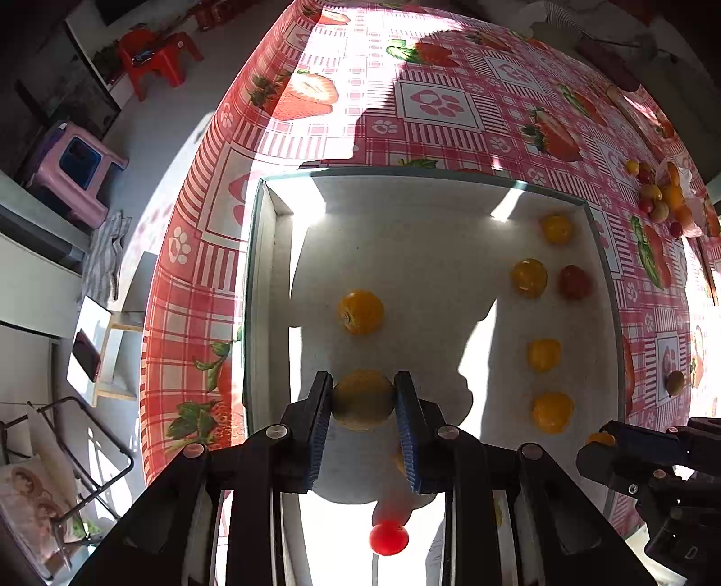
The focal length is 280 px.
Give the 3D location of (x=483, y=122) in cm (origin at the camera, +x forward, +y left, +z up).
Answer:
(18.9, -10.6, 16.3)

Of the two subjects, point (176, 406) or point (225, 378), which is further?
point (225, 378)

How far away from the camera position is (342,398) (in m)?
0.114

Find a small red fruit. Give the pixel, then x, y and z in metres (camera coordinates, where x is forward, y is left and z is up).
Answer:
[388,537], at (0.104, -0.012, -0.115)

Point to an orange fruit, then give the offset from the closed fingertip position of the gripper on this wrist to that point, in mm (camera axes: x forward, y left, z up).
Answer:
(360, 312), offset (-1, 1, 32)

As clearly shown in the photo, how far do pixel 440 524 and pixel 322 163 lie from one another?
0.238 meters

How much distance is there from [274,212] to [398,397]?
12.1 cm

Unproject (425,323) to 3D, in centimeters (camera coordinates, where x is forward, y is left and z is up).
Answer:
(14.5, -3.3, -0.8)

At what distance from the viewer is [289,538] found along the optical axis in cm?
11.5

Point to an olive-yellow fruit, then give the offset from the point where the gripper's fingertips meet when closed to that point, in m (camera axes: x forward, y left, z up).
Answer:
[363, 399], offset (-0.018, 0.000, -0.004)

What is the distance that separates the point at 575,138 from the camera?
0.651 feet

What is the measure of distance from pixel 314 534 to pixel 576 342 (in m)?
0.201

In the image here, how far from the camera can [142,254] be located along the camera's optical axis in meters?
0.739

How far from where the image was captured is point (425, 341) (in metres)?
0.143

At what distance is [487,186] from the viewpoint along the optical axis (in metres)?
0.136

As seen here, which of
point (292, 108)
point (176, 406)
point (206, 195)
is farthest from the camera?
point (292, 108)

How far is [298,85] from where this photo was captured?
184 mm

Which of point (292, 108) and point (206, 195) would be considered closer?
point (206, 195)

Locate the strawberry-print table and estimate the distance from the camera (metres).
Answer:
[450, 108], 0.191 metres

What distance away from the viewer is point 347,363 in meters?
0.139

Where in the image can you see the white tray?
(450, 216)
